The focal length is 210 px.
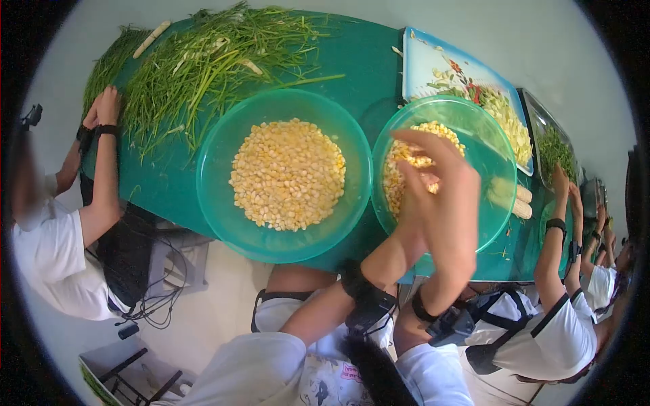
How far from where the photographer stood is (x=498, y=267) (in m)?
0.33

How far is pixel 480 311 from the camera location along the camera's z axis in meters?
0.43

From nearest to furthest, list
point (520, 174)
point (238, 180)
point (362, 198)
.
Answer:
1. point (362, 198)
2. point (238, 180)
3. point (520, 174)

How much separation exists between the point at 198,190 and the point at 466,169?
0.30 metres

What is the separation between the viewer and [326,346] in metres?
0.32

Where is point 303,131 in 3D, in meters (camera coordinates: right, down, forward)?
(-0.034, -0.103, 0.308)

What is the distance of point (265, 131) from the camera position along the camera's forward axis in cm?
31.0

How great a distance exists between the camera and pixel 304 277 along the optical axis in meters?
0.42

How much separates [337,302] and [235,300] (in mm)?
864

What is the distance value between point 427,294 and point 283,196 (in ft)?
0.76

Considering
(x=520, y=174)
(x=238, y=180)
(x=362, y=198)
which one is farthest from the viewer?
(x=520, y=174)

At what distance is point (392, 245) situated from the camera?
0.789 ft

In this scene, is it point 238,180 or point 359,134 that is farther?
point 238,180

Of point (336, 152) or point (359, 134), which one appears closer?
point (359, 134)

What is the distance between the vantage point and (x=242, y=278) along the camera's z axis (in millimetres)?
949

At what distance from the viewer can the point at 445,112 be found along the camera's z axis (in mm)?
354

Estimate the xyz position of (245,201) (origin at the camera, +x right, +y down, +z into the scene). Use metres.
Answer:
(-0.124, 0.005, 0.303)

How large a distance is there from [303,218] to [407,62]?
0.39 m

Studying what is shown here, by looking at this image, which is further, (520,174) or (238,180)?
(520,174)

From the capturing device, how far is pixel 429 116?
1.130 feet

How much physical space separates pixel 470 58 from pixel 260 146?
2.081 ft

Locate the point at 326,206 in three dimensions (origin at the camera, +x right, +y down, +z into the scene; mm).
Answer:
(1, 13, 308)

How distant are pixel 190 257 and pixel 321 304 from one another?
105.4 cm
